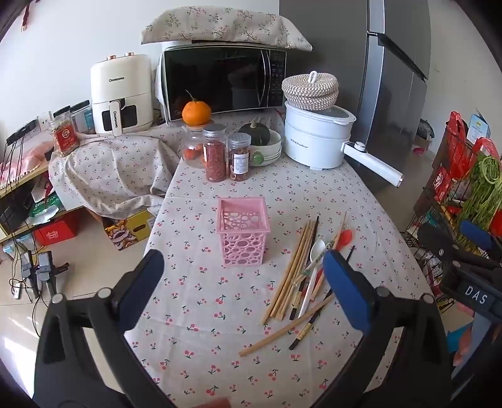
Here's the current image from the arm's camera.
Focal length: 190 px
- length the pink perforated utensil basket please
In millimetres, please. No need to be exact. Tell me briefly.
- around 117 mm
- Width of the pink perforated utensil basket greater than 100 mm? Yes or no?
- no
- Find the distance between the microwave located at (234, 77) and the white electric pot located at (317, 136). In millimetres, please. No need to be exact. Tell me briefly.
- approx 346 mm
